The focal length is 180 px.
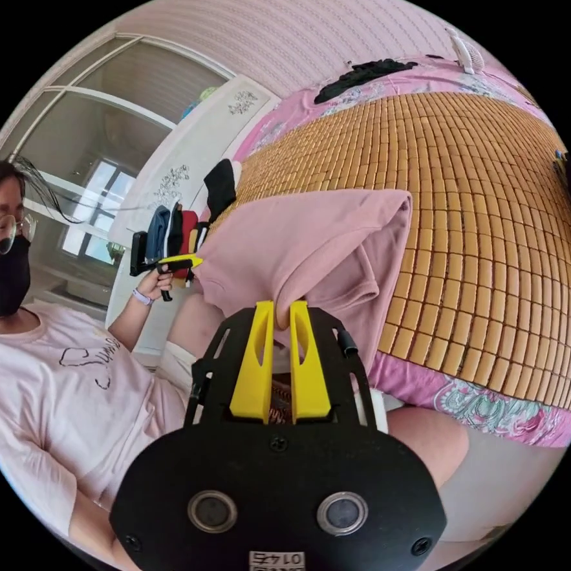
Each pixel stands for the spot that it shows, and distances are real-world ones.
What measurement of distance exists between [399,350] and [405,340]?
0.018 m

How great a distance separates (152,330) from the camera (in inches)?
52.64

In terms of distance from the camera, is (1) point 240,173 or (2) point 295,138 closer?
(2) point 295,138

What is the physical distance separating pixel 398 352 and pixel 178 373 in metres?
0.540

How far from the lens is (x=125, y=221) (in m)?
0.953

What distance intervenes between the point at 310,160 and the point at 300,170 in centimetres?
5.8

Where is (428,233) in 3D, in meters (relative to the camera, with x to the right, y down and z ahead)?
(0.262, -0.099, 0.266)

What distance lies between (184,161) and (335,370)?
1.675 meters

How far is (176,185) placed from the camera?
1.126 meters

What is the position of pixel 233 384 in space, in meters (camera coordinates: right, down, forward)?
(-0.021, 0.039, 0.063)

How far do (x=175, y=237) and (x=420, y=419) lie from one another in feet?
3.733

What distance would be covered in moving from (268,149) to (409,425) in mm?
1317

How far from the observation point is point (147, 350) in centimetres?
131.6

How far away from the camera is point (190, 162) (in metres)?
1.143

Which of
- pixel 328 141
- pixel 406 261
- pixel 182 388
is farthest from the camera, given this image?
pixel 328 141

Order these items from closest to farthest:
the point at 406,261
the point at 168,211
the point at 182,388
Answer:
the point at 406,261 < the point at 182,388 < the point at 168,211

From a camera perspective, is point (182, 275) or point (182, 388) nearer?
point (182, 388)

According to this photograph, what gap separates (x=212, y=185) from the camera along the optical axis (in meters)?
1.018

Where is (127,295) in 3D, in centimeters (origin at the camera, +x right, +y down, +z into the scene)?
(-129.6, 5.8, 113.6)

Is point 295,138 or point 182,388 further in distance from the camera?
point 295,138

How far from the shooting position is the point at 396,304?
0.271m

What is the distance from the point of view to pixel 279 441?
4.1cm

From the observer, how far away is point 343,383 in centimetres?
6.4
